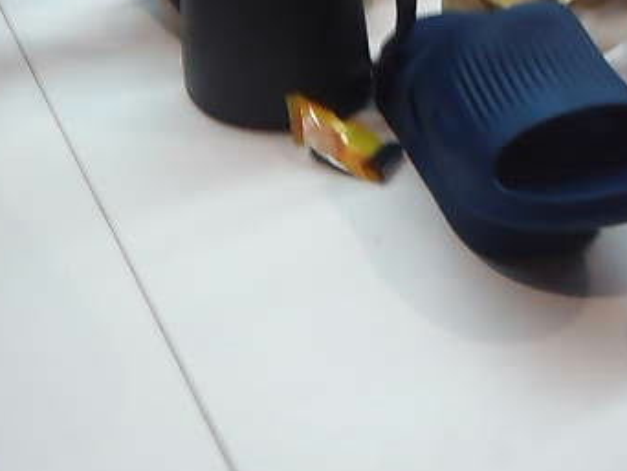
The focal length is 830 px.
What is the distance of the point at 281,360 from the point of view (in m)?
0.428

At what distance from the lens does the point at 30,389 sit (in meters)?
0.421

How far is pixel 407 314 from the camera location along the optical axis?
17.72 inches

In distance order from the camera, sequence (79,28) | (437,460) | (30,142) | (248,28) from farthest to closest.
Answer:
1. (79,28)
2. (30,142)
3. (248,28)
4. (437,460)

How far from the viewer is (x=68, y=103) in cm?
62.8

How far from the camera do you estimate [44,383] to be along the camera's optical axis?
42.3 centimetres

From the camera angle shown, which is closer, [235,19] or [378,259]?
[378,259]

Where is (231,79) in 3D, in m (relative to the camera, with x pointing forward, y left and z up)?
(0.576, 0.057, 0.108)

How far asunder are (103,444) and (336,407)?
109 millimetres

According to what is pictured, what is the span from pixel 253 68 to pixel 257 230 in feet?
0.406

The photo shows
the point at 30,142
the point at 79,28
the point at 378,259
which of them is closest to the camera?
the point at 378,259

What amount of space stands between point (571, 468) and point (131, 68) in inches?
18.05

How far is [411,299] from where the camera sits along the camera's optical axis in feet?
1.505

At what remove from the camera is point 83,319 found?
0.455m

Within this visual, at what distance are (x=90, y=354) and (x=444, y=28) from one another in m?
0.292

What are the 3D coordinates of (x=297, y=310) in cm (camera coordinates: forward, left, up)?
(45.5, 0.8, -4.1)

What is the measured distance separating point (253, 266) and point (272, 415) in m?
0.106

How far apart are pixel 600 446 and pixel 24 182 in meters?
0.385

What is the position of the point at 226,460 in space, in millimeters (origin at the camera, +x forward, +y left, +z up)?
(384, 39, -101)

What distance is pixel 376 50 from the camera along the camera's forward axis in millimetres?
681

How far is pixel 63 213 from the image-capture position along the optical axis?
1.726 ft

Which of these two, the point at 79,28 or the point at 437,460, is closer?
the point at 437,460

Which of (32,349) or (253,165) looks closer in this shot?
(32,349)
